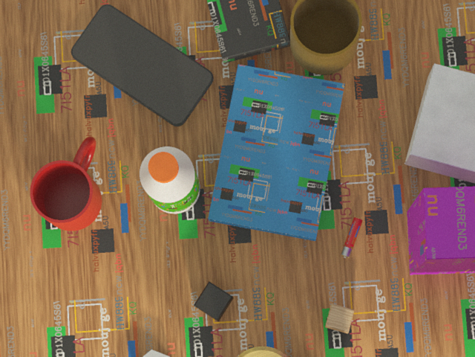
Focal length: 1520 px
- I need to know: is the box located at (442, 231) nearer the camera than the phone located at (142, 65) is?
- yes
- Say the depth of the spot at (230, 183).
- about 1.66 meters
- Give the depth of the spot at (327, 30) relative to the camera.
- about 1.70 meters
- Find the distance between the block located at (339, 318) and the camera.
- about 1.63 meters
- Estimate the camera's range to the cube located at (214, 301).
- about 1.63 meters
